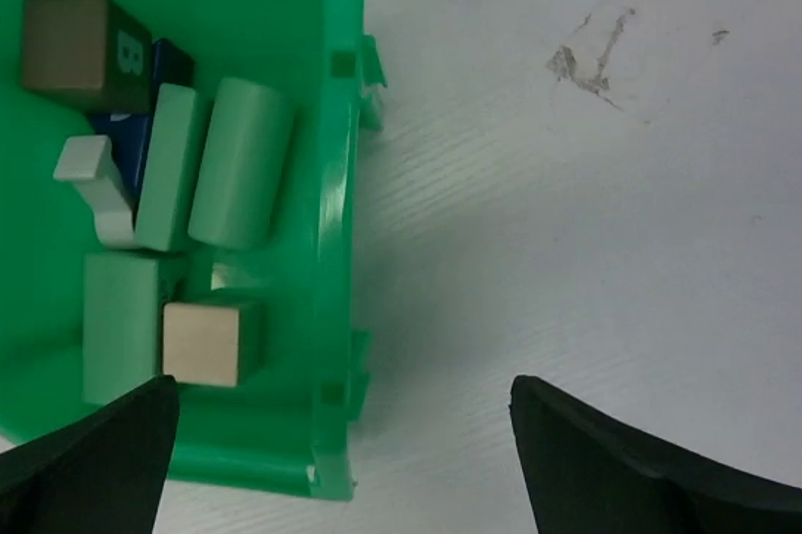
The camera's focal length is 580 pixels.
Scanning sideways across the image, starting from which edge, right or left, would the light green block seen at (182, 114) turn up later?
Right
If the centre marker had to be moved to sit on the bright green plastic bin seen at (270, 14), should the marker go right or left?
Left
